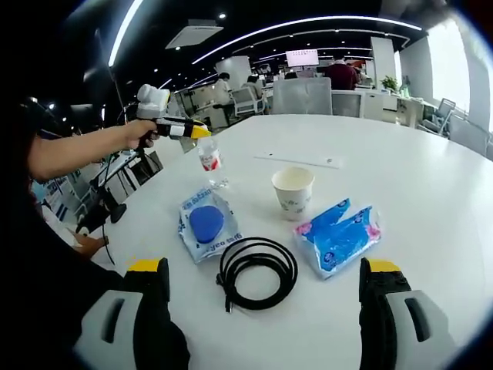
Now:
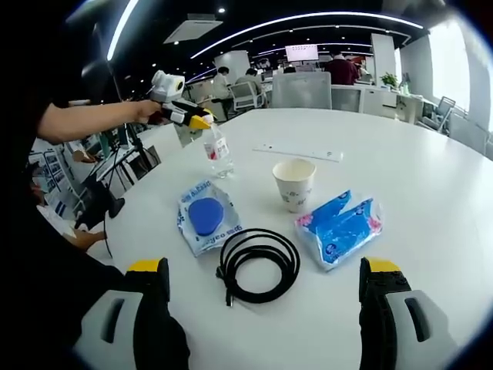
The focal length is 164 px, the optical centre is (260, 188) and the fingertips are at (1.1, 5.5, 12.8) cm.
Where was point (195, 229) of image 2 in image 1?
[195, 236]
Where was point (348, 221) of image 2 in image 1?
[347, 229]
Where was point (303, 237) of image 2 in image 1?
[302, 245]
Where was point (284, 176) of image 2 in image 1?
[283, 186]
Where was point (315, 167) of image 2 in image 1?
[314, 176]
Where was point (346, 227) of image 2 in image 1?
[344, 236]
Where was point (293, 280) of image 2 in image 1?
[291, 287]
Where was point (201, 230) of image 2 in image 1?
[201, 237]
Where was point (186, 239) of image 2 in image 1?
[186, 246]
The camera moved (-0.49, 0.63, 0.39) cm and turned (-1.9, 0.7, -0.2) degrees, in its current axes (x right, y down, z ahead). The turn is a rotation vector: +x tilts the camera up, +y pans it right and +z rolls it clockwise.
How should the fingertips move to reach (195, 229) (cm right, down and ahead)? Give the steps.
In image 1: (195, 236)
Lens distortion: small
With the camera's turn undone = (195, 236) rotated by (1.9, -0.7, 0.2) degrees = (193, 230)
Parallax in x = 193 - 195 = -2 px, too small to triangulate
Depth by eye ~ 31.6 cm
Right of the camera ~ -13.6 cm
Down from the camera ~ 8.7 cm
From the fingertips = (right, down, depth) - fingertips = (-13.6, 8.7, 31.6) - (1.1, 5.5, 12.8) = (-14.7, 3.2, 18.8) cm
Between the fingers? no
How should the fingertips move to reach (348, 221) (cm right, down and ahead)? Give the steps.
In image 1: (347, 229)
Lens distortion: too large to triangulate
Depth by eye ~ 23.1 cm
Right of the camera ~ 14.1 cm
Down from the camera ~ 5.4 cm
From the fingertips = (right, down, depth) - fingertips = (14.1, 5.4, 23.1) - (1.1, 5.5, 12.8) = (13.0, -0.1, 10.3) cm
Between the fingers? no
